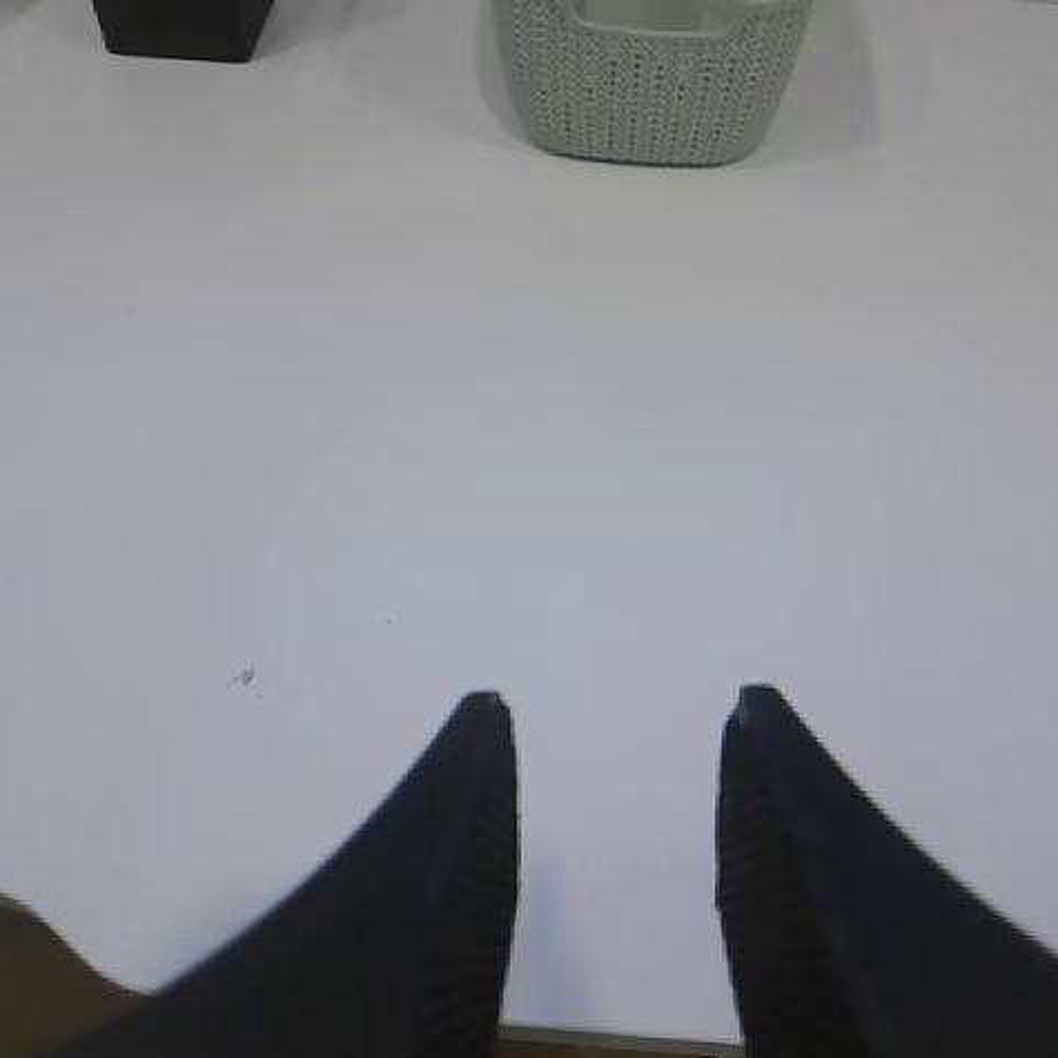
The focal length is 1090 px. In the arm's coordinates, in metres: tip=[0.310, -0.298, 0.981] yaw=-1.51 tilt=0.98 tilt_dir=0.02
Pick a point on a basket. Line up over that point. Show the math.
Basket: pixel (653, 79)
Going straight down, the gripper lands at: (556, 995)
Gap right in the picture ≈ 0.037 m
Gap up in the picture ≈ 0.373 m
Picture right, in the arm's axes = (cos(yaw), sin(yaw)) = (cos(-1.51), sin(-1.51)) = (0.061, -0.998)
Picture up, in the arm's axes = (-sin(yaw), cos(yaw)) = (0.998, 0.061)
Move = gap right * picture right + gap up * picture up = 0.037 * (0.061, -0.998) + 0.373 * (0.998, 0.061) = (0.375, -0.014) m
Target = tip + move = (0.310, -0.298) + (0.375, -0.014) = (0.685, -0.312) m
Distance to move = sqrt(0.375^2 + (-0.014)^2) = 0.375 m
Lined up to begin with (within 0.02 m)? 0.375 >= 0.02, so no
